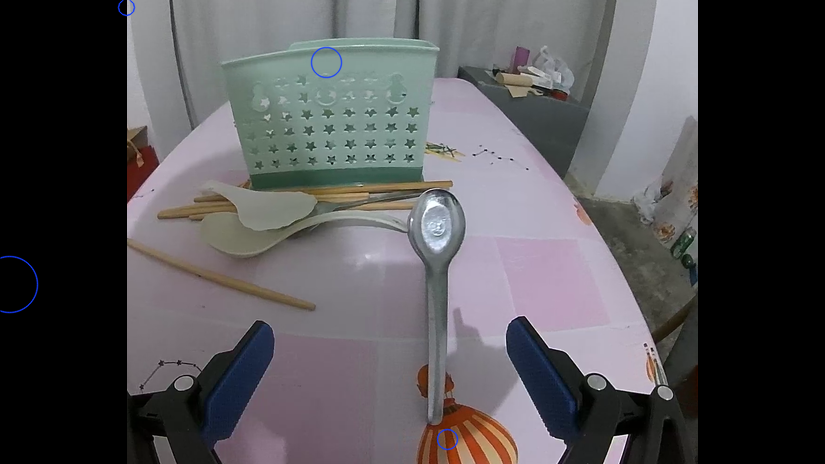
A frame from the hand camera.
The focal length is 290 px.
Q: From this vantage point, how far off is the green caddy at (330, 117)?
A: About 221 mm
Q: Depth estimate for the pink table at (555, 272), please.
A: About 222 mm
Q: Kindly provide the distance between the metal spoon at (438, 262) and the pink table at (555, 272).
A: About 104 mm
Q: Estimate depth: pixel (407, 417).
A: About 134 mm
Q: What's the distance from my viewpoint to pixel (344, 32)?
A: About 833 mm
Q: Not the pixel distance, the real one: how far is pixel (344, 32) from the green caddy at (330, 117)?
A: About 892 mm
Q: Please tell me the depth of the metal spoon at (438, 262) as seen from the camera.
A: About 215 mm
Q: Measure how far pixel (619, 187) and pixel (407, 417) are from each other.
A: About 1559 mm
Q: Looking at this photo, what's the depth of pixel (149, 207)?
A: About 225 mm
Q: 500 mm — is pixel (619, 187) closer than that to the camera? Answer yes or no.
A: No
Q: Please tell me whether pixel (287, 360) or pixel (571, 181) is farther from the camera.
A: Pixel (571, 181)
